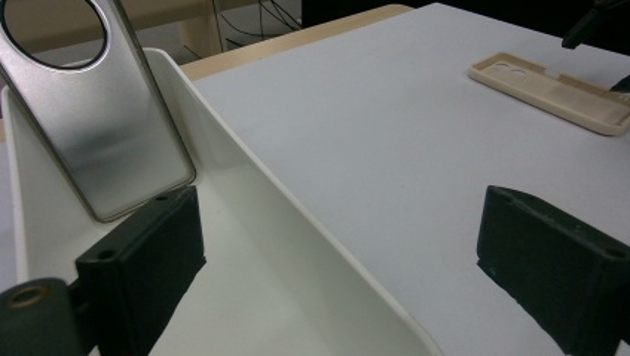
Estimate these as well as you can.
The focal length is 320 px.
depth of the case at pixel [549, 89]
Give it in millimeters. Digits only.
378
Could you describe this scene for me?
A pair of dark gripper fingers reaches in over a pale tabletop. On the left, a silver metal piece with a round hole leans inside a white bin, and a beige phone case lies near the far right. Some dark cables can be seen in the background beyond the table.
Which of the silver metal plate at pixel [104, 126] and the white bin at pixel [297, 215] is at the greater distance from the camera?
silver metal plate
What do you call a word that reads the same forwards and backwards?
A word that reads the same both ways is called a palindrome.
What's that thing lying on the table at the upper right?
A beige phone case
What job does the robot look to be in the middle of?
Handling or sorting phone case parts
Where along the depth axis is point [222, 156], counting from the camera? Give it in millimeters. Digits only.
194
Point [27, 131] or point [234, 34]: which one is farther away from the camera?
point [234, 34]
